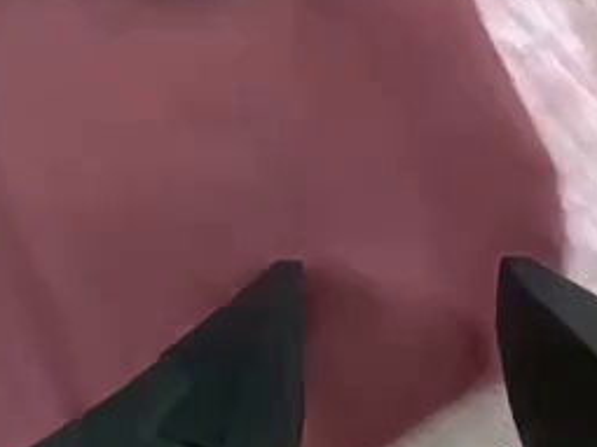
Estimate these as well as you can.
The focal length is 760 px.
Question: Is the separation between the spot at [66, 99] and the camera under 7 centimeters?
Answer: no

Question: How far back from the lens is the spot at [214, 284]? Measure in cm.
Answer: about 11.6 centimeters

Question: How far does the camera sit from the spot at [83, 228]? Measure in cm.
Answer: about 11.8 centimeters

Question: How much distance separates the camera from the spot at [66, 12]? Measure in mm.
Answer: about 122 millimeters

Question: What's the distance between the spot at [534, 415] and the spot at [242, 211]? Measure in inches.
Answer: about 2.0 inches

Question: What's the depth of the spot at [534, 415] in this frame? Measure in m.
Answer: about 0.097 meters

